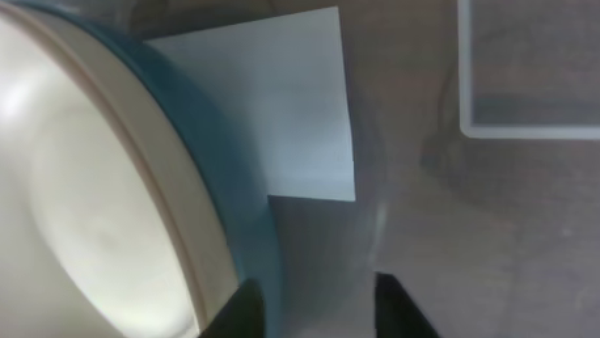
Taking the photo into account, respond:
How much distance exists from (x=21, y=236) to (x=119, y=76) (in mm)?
165

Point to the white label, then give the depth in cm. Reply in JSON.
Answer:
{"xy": [284, 106], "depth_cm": 17.0}

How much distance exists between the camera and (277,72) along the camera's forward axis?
16.8 cm

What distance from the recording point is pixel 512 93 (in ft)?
0.424

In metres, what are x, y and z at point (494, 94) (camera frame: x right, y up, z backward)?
(0.062, 0.024, -0.132)

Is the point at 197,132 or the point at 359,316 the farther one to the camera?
the point at 359,316

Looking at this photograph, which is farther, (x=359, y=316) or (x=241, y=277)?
(x=359, y=316)

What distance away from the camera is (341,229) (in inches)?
6.82

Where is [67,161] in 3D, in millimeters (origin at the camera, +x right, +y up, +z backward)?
(-114, 4, -209)

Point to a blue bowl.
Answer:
(236, 218)

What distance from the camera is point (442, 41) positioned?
135 mm

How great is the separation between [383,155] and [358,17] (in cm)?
5.0

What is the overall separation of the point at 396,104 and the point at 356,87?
16 millimetres

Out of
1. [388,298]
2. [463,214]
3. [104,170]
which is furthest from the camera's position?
[104,170]

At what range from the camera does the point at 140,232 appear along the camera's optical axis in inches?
7.76

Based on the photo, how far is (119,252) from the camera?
209 millimetres

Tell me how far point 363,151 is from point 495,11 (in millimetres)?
64

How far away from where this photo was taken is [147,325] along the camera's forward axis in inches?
8.27

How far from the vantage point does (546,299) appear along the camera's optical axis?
5.58 inches
